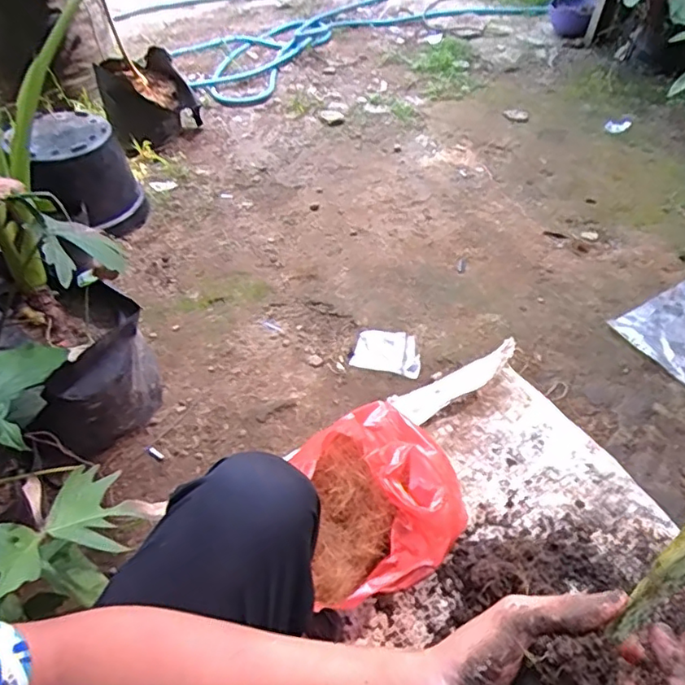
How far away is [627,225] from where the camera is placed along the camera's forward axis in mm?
1450

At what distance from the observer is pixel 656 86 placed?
76.37 inches

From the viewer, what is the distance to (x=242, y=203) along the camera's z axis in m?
1.541

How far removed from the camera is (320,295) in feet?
4.265

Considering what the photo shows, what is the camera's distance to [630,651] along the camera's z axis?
319 millimetres

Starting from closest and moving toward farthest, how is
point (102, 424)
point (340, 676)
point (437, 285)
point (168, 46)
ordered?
point (340, 676) → point (102, 424) → point (437, 285) → point (168, 46)

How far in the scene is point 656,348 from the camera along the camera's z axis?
3.843 feet

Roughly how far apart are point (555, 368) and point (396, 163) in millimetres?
839

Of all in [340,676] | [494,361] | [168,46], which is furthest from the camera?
[168,46]

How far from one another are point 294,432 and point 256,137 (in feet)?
3.564

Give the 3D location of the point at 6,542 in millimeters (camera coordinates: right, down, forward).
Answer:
(-364, 217, 617)

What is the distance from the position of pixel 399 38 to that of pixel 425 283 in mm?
1359

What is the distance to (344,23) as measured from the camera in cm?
224.3

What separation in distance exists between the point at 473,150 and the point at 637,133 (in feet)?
1.722

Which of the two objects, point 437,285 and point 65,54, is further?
point 65,54

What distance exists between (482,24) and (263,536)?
2361 mm

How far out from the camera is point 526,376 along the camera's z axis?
3.688ft

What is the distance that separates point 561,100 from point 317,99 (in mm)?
815

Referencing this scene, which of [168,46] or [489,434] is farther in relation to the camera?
[168,46]

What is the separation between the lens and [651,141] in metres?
1.733

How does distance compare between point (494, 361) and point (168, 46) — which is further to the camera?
point (168, 46)

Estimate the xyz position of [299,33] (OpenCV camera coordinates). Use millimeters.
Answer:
(-160, -1154, 2123)

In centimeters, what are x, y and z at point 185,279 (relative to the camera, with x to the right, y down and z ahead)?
(-36.5, -14.7, 132.4)
